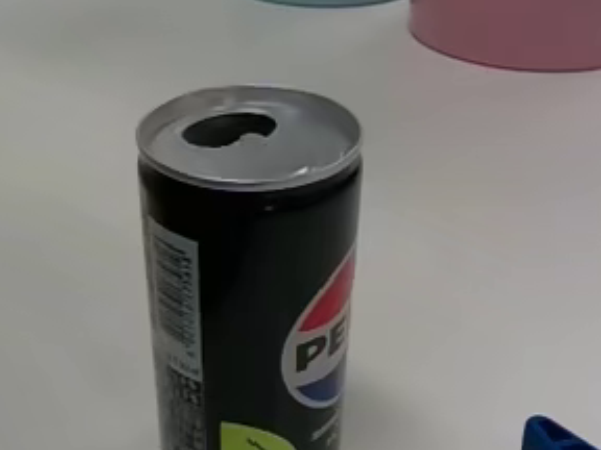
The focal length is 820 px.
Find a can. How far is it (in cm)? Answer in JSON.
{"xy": [253, 296], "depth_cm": 18.2}
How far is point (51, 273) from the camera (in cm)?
32.2
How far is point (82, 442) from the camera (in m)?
0.246
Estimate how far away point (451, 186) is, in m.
0.374
